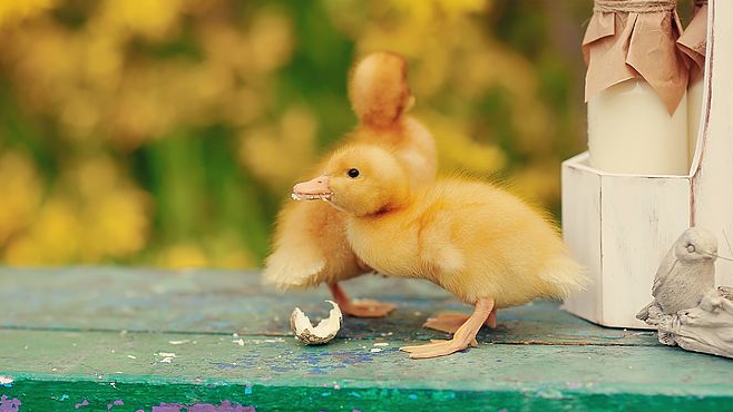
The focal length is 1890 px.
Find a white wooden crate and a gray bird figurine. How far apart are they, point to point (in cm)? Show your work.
White wooden crate: at (678, 203), depth ≈ 103.3 cm
Gray bird figurine: at (684, 273), depth ≈ 99.6 cm
Offset in the image plane ≈ 3.8 cm
Depth offset = 103.3 - 99.6 = 3.7 cm
Distance = √(offset in the image plane² + depth offset²) = √(3.8² + 3.7²) = 5.3 cm
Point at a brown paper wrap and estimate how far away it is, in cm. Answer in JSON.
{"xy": [635, 35], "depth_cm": 104.3}
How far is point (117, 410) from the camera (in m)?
0.988
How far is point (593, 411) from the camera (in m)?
0.943
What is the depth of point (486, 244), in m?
1.016
